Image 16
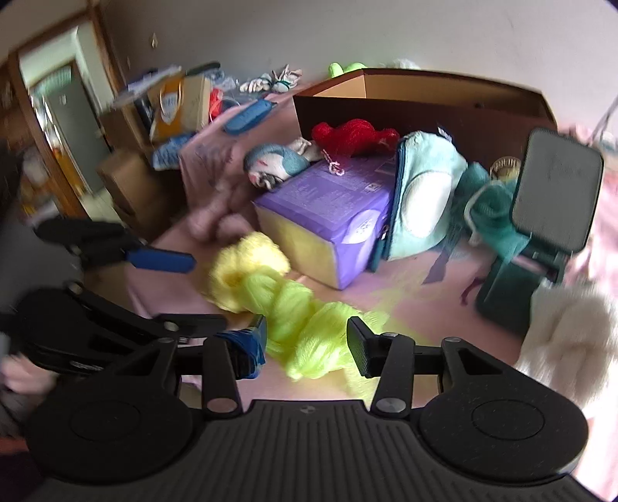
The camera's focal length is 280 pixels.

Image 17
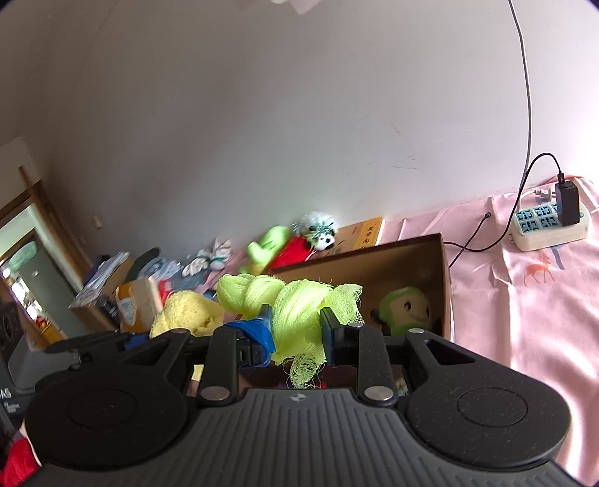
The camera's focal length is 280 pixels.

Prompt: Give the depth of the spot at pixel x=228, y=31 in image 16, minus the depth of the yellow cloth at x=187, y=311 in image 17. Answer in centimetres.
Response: 66.6

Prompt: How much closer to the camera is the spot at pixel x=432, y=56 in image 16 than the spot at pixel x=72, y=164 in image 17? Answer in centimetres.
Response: 70.2

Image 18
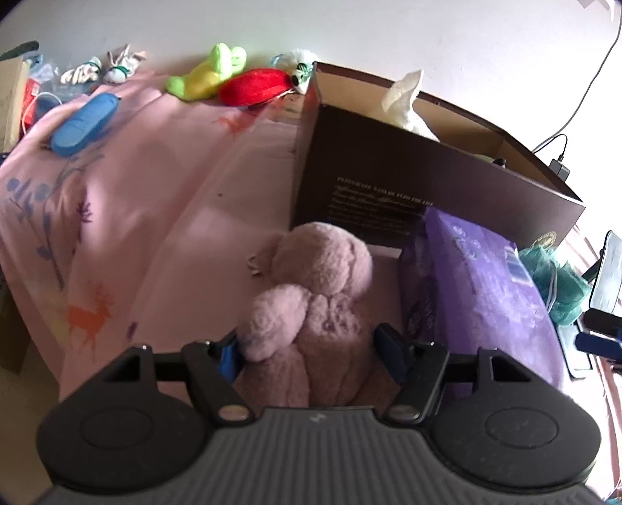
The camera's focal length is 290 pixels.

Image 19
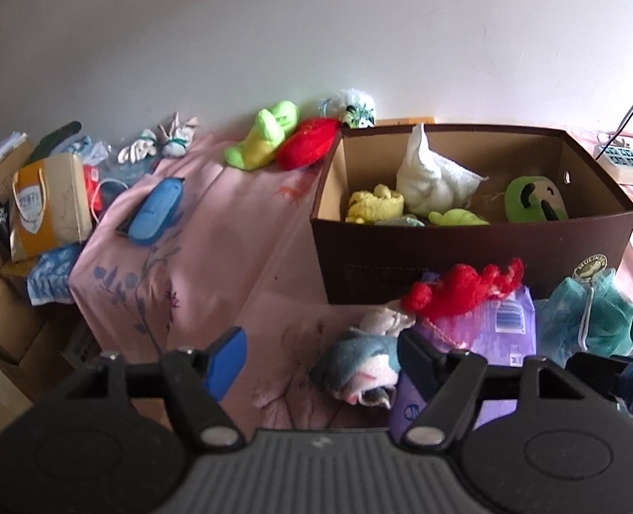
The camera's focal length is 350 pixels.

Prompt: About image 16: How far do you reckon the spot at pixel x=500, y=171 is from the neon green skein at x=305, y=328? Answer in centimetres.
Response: 23.4

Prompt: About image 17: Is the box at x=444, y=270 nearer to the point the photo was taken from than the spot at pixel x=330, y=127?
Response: Yes.

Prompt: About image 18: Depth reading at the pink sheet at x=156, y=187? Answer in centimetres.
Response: 26.0

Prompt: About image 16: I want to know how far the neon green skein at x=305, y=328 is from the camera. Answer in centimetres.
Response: 17.0

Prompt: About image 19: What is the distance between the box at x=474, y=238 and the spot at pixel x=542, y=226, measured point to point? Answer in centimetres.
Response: 6.0

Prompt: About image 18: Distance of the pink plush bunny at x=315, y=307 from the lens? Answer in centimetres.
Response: 13.4

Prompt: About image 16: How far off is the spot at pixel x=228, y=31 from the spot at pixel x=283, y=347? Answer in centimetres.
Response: 122.4

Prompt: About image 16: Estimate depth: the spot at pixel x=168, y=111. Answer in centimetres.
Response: 75.9

